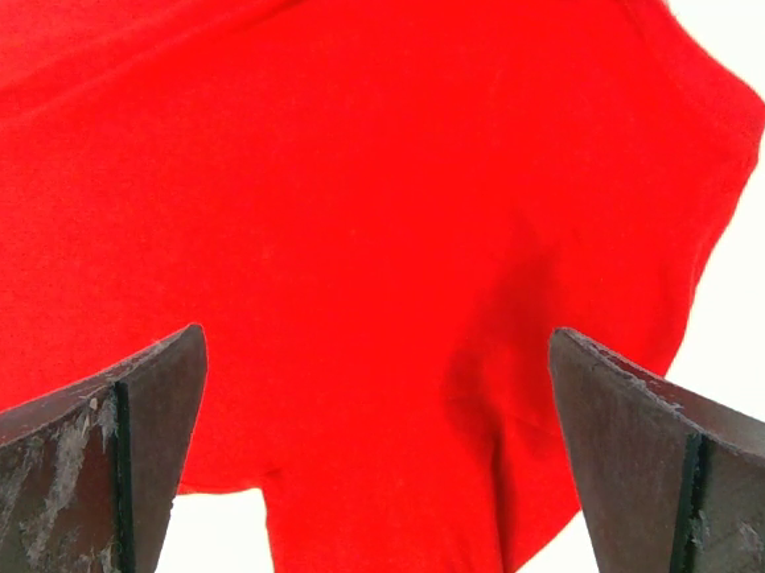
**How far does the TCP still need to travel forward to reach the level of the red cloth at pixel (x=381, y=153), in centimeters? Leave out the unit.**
17.0

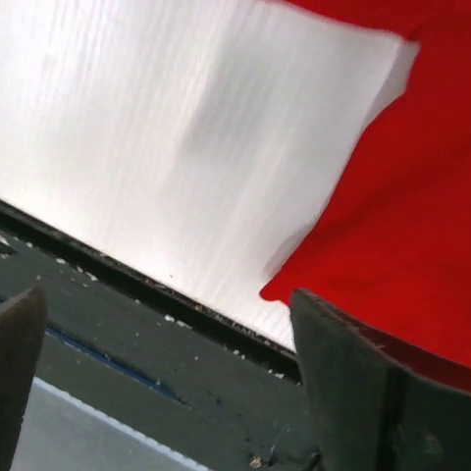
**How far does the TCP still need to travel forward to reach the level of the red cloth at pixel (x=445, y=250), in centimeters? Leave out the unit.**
3.9

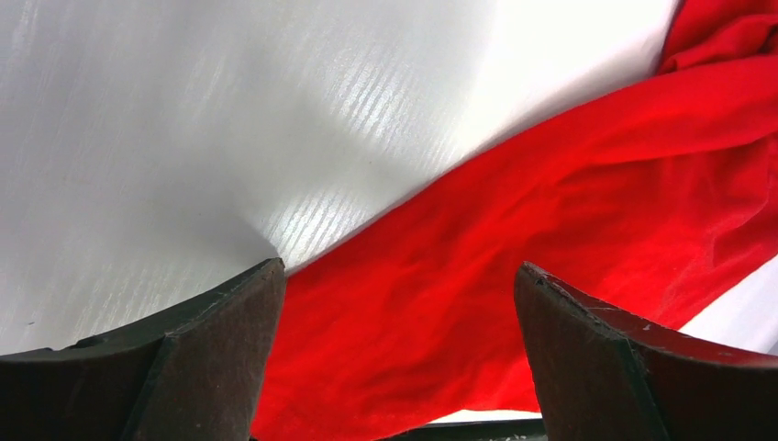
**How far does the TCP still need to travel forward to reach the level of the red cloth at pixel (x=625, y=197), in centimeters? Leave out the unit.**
6.0

